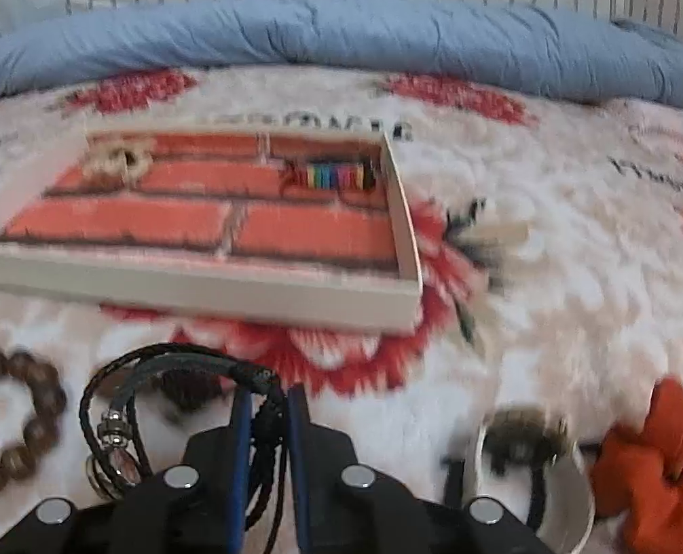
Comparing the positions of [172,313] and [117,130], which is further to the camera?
[117,130]

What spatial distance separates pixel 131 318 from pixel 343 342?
12.5 cm

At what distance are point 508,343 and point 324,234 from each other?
147 mm

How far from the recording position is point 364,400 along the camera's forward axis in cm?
20.1

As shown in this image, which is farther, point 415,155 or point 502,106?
point 502,106

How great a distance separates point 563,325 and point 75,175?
1.458ft

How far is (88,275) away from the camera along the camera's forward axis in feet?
0.685

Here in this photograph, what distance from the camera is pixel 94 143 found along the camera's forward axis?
38.8cm

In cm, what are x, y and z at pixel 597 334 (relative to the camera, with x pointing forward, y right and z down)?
(24.4, 17.6, 3.7)

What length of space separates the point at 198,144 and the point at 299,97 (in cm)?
22.7

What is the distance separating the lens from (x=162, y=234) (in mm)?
283

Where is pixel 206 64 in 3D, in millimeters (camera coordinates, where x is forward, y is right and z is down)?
(728, -253, -431)

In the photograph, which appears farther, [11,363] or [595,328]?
[595,328]

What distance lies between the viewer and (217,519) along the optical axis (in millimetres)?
64

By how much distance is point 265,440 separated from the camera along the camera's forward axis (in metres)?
0.108

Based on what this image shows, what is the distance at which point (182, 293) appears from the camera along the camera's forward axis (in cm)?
21.7

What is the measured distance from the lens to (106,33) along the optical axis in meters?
0.676
